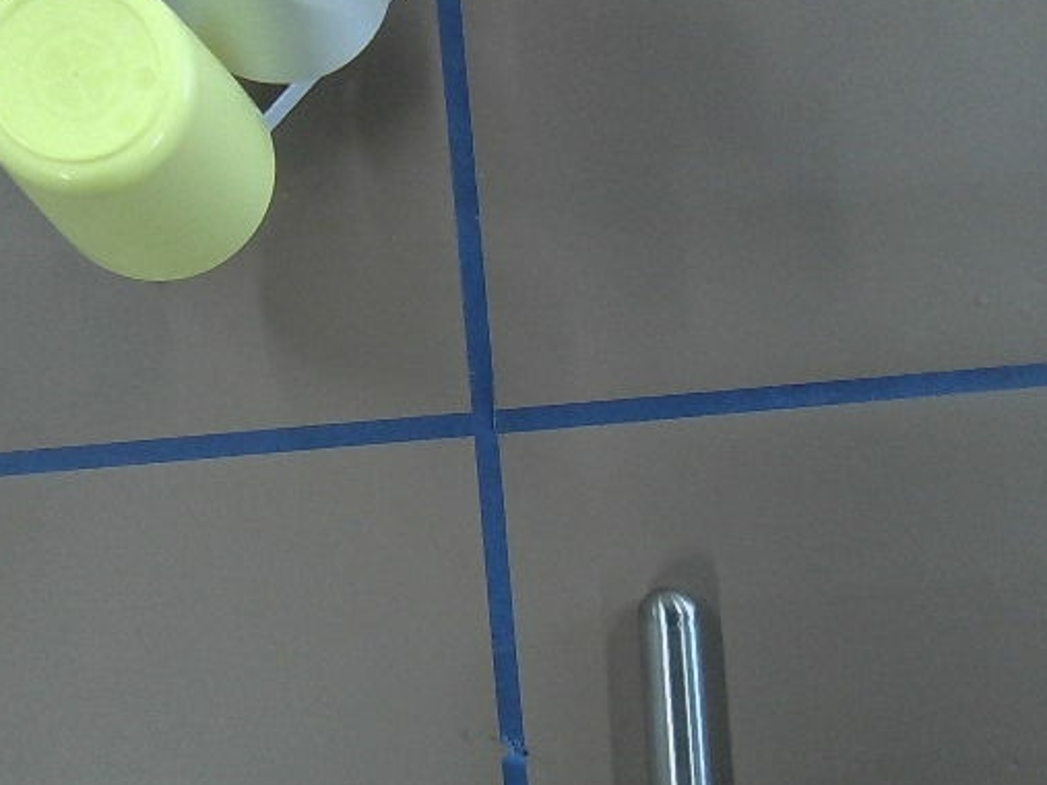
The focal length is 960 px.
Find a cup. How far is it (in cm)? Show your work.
Pixel: (114, 118)
Endpoints: (35, 201), (201, 44)
Apparent span = sqrt((201 - 35)^2 + (201 - 44)^2) = 228 px
Physical span ≈ 5.9 cm
Distance from the camera = focal length * physical span / apparent span = 960 * 5.9 / 228 = 24.8 cm
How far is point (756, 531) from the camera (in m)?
0.39
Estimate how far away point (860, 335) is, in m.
0.39
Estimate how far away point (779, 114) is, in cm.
39.0
